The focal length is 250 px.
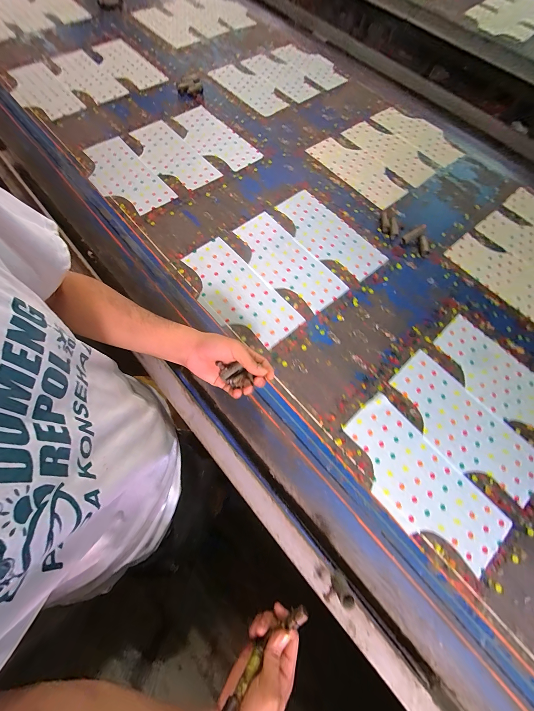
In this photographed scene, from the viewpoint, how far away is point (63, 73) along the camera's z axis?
0.817 m

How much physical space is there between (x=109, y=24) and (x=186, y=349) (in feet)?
4.501

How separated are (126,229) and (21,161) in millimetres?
408

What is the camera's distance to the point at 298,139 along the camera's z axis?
785 mm

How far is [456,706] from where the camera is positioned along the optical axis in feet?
1.169

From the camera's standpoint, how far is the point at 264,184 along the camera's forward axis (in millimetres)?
720

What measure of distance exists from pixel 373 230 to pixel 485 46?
1.064 metres

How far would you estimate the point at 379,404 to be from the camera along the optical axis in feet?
1.661

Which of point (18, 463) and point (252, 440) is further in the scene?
point (252, 440)

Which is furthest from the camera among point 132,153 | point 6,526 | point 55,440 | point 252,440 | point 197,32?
point 197,32

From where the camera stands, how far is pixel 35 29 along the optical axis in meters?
0.889

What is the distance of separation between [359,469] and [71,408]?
0.454 metres

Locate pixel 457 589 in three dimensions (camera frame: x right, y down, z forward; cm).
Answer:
(30.4, 37.3, 40.4)

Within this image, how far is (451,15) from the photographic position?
3.812 feet

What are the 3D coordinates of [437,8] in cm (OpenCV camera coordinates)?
(81.0, -165.2, 120.5)

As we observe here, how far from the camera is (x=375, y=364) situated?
0.539 meters

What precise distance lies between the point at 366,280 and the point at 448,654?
67.5cm

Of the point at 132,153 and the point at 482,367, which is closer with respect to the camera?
the point at 482,367

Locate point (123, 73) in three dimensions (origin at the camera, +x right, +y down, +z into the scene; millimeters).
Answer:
(-480, -945, 848)

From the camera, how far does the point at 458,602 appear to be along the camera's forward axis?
0.398 metres

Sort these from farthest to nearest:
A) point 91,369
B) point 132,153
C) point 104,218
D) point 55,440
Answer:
point 132,153
point 104,218
point 91,369
point 55,440

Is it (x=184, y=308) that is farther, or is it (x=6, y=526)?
(x=184, y=308)

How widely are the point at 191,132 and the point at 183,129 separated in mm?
25
